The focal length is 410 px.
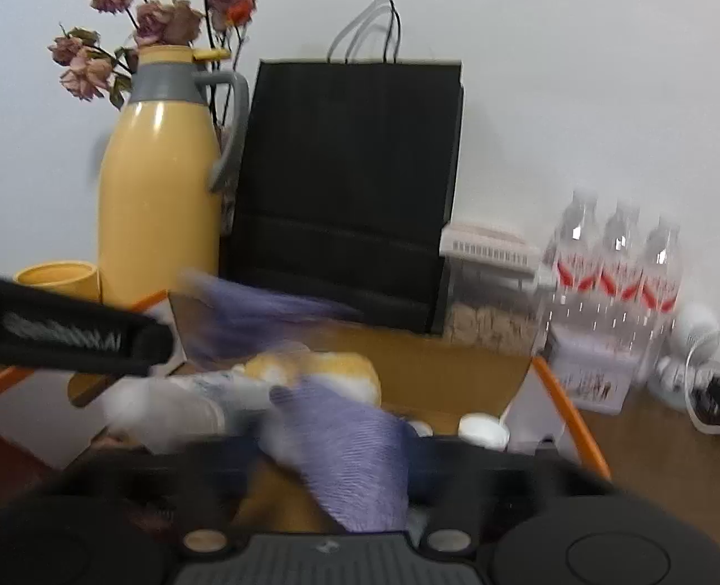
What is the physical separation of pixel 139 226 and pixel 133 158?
0.067 m

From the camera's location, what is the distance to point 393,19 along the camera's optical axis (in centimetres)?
47.3

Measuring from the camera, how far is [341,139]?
0.434m

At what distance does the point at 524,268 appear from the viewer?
362mm

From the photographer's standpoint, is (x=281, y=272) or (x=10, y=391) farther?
(x=281, y=272)

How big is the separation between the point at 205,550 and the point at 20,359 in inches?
2.33

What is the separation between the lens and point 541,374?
0.937 feet

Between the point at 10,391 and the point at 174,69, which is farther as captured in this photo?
the point at 174,69

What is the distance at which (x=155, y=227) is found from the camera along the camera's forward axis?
0.357m

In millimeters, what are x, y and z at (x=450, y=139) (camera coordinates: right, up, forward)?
(91, 153, 389)

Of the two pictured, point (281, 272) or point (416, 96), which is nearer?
point (416, 96)

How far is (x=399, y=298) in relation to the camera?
0.443 metres

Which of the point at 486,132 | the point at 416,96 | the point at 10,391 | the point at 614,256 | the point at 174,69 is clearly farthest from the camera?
the point at 486,132

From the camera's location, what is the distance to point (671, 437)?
334mm

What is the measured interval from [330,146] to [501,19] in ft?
0.977

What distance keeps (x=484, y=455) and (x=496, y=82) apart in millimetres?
509

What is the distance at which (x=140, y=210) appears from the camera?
1.143 feet

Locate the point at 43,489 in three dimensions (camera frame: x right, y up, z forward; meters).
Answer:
(-0.062, -0.038, 0.057)

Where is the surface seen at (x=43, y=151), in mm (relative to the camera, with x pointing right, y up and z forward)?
(-723, 348, 715)

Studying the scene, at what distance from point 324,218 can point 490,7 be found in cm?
37.0

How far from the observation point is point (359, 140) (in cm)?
42.7

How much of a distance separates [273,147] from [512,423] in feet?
1.264

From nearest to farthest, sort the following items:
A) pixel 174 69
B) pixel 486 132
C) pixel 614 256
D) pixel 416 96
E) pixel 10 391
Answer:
pixel 10 391
pixel 174 69
pixel 416 96
pixel 614 256
pixel 486 132
